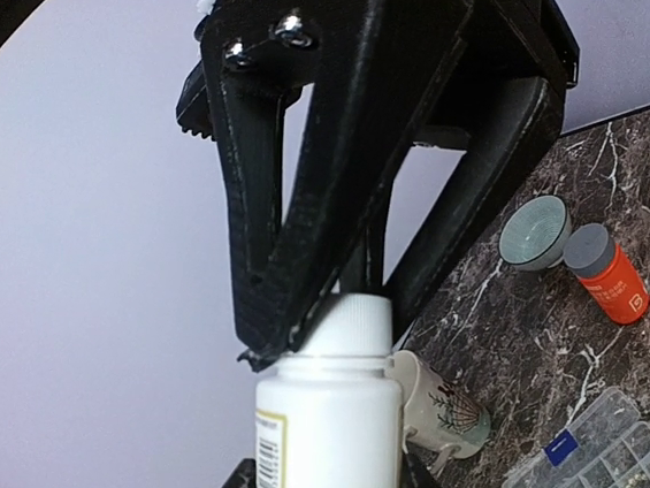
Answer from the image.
Would moving the gripper ahead by 10 cm carry its fingertips past the orange bottle at column 597, row 260? True or false?
False
Left or right: which way does the white bottle at column 328, row 411 travel to reach the orange bottle at column 597, row 260 in this shot?
Right
Toward the orange bottle at column 597, row 260, does the white bottle at column 328, row 411 need to move up or down in the image?
Up
How does the white bottle at column 328, row 411 compare with the orange bottle at column 597, row 260 in distance from the camera? Answer farther or closer.
Closer
